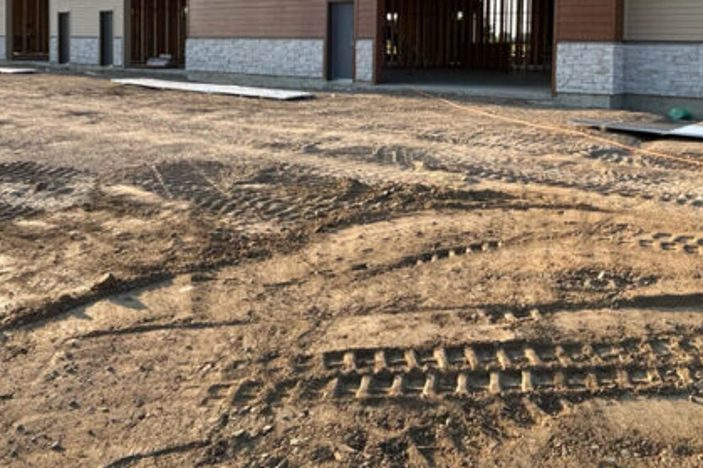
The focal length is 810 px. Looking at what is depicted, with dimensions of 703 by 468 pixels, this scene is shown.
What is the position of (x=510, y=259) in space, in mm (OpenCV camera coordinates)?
(1146, 161, 5727)

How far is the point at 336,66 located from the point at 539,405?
20.4 metres

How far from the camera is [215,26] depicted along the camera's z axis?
26.5 m

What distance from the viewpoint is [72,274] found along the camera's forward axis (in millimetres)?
5761

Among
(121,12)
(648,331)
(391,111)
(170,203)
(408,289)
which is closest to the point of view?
(648,331)

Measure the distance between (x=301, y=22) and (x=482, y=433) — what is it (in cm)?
2158

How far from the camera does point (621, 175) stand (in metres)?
8.93

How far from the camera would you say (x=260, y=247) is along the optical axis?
6310 mm

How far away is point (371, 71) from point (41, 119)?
993cm

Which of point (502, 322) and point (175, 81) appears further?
point (175, 81)

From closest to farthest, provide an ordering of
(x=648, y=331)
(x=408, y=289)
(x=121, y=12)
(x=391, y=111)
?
(x=648, y=331)
(x=408, y=289)
(x=391, y=111)
(x=121, y=12)

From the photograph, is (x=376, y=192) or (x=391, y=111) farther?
(x=391, y=111)

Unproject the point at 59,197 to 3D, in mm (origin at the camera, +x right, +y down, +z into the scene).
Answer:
(-2888, -409, 8271)

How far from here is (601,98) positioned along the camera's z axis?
17335 mm

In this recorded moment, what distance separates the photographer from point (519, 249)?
5967 millimetres

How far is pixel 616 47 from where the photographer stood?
17161 millimetres

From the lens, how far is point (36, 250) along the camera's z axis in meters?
6.37

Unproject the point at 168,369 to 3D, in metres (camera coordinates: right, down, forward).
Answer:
(-0.90, 0.66, 4.21)

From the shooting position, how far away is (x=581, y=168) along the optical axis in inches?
368

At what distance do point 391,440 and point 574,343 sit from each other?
131 centimetres

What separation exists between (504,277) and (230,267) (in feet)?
6.33

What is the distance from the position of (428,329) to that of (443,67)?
104ft

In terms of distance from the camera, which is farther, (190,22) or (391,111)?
(190,22)
